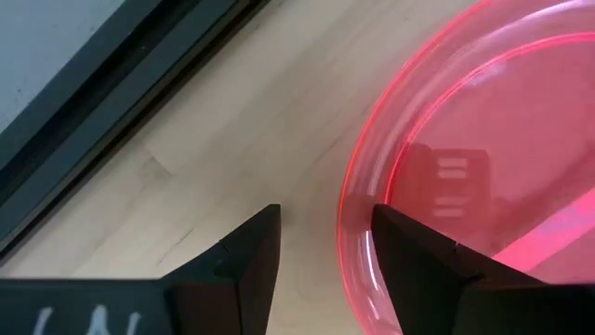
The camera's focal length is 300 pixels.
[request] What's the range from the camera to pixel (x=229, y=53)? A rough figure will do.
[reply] Looks like 9 centimeters.
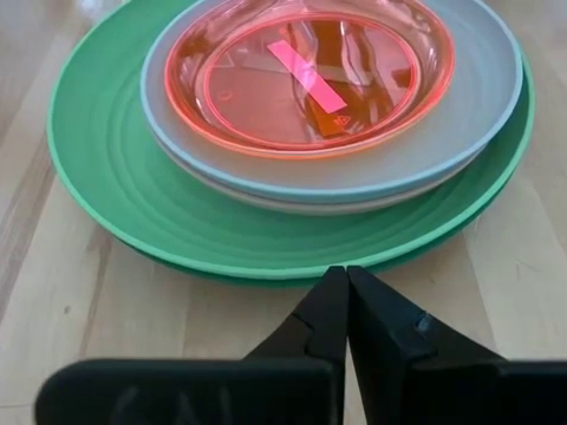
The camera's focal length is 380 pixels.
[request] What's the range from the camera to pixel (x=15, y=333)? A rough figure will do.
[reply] Looks like 19 centimeters.
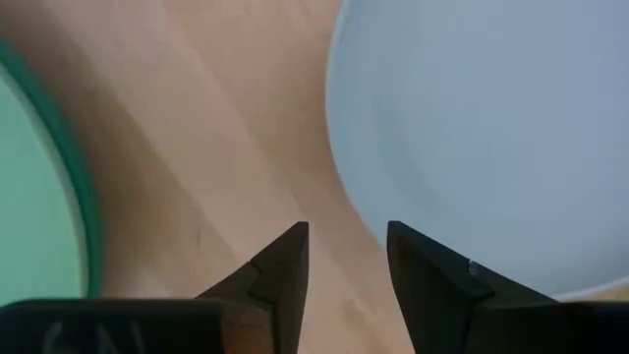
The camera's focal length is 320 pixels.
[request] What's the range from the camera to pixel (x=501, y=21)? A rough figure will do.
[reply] Looks like 15 centimeters.
